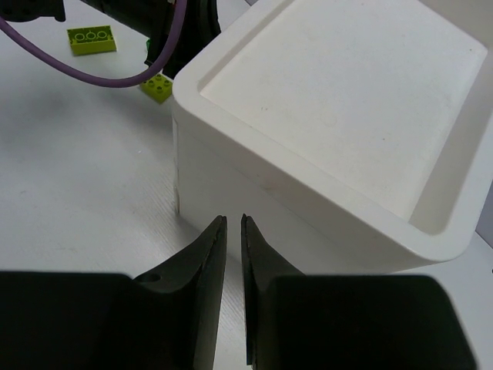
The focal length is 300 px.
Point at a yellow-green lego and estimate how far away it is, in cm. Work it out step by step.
Location: (89, 40)
Edges: (70, 42), (113, 37)
Span in pixels = √((113 - 70)² + (42 - 37)²) = 43 px
True span ≈ 6.3 cm
Distance = focal length · true span / span in pixels = 300 · 6.3 / 43 = 44.0 cm
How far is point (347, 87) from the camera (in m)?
0.227
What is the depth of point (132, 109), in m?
0.452
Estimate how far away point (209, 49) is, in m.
0.205
